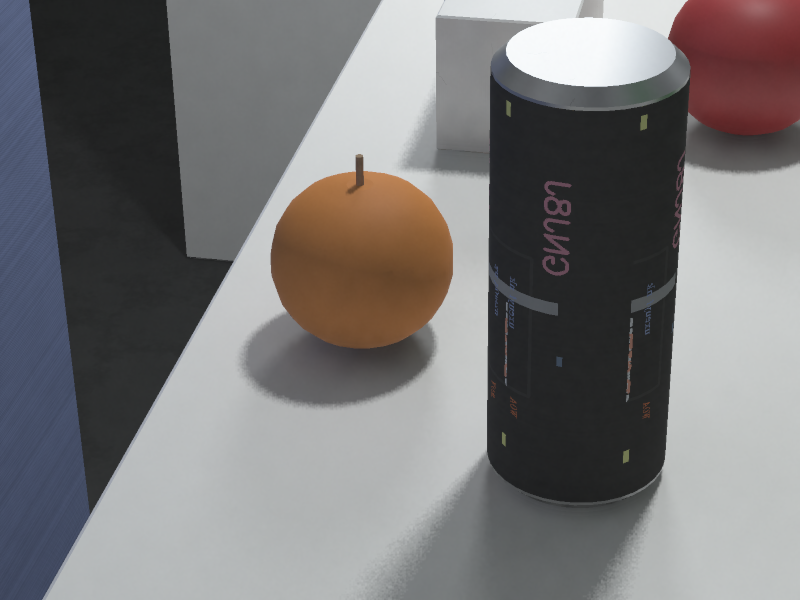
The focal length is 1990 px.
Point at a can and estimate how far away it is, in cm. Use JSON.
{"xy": [583, 256], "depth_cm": 52.9}
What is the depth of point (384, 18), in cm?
88.9
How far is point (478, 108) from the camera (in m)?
0.763
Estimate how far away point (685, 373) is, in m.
0.637
